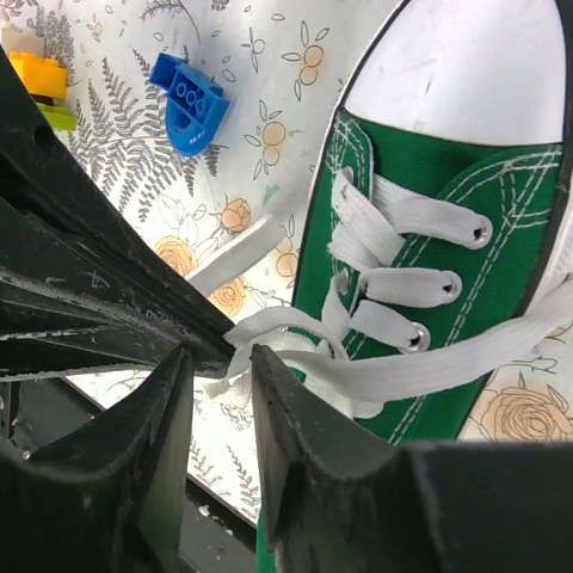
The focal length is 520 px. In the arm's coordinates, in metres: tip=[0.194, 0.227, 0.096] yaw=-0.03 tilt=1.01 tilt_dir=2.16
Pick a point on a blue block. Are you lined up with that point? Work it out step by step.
Blue block: at (196, 104)
Going straight down, the gripper lands at: (221, 355)
Offset right in the picture ≈ -0.080 m
Offset up in the picture ≈ 0.096 m
Picture right, in the arm's axes = (cos(yaw), sin(yaw)) = (cos(-0.03), sin(-0.03)) = (1.000, -0.030)
Picture up, in the arm's axes = (-sin(yaw), cos(yaw)) = (0.030, 1.000)
Move = offset right × picture right + offset up × picture up = -0.080 × (1.000, -0.030) + 0.096 × (0.030, 1.000) = (-0.077, 0.098) m
Goal = tip + move = (0.194, 0.227) + (-0.077, 0.098) = (0.117, 0.325) m
Distance to move = √((-0.077)² + 0.098²) = 0.125 m
Lined up (within 0.02 m)? 0.125 ≥ 0.02, so no
